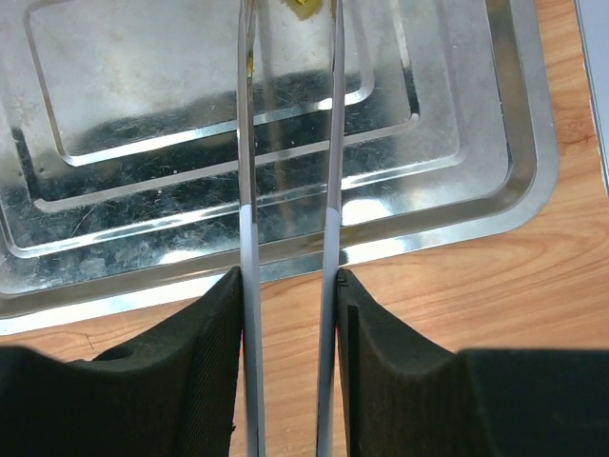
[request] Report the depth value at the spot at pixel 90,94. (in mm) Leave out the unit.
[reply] 225
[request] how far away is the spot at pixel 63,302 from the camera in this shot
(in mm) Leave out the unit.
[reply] 233
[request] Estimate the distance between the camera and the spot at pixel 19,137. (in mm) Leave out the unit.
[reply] 229
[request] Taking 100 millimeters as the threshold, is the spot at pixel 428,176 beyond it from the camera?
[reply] yes
